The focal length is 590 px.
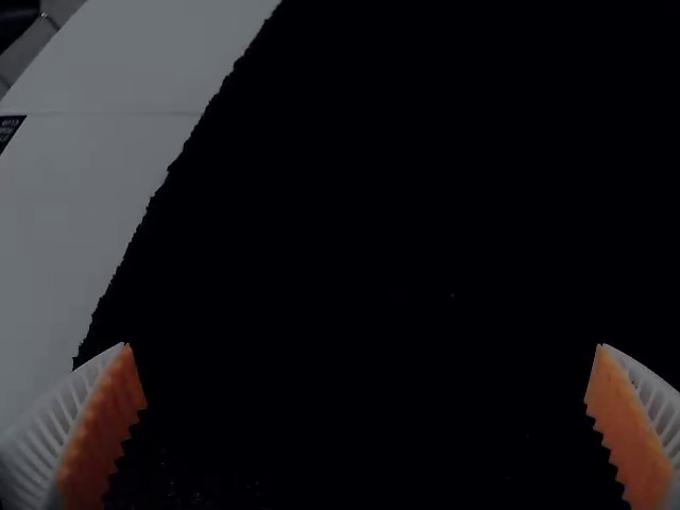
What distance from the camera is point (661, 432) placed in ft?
0.304

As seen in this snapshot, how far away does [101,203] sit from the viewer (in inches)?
10.18

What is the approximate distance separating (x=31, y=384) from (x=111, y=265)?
0.220ft

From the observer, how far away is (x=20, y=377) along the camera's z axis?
0.685ft

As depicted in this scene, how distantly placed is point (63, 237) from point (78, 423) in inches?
7.78

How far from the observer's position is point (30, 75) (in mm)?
342

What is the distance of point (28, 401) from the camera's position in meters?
0.202

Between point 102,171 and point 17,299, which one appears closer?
point 17,299

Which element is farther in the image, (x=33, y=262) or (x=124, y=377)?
(x=33, y=262)

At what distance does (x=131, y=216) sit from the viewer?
25.1cm

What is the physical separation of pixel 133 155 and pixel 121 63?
10.0cm

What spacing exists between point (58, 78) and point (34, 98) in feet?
0.075

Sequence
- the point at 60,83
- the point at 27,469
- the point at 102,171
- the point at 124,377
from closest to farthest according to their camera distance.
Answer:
1. the point at 27,469
2. the point at 124,377
3. the point at 102,171
4. the point at 60,83

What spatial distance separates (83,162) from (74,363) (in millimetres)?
133

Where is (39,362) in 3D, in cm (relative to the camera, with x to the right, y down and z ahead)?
(-14.4, 4.2, 21.2)

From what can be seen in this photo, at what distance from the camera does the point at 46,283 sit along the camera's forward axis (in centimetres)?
23.5

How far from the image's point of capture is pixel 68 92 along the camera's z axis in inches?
12.55

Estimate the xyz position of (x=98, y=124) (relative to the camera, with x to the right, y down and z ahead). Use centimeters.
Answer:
(-15.7, -8.1, 29.4)

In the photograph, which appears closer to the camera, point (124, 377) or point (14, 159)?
point (124, 377)

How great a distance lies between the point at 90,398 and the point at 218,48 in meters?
0.280

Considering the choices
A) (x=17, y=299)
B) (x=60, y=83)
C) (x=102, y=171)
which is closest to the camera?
(x=17, y=299)

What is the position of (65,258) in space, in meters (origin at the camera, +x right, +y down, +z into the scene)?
(-0.144, -0.003, 0.241)

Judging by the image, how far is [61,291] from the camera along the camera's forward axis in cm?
23.1
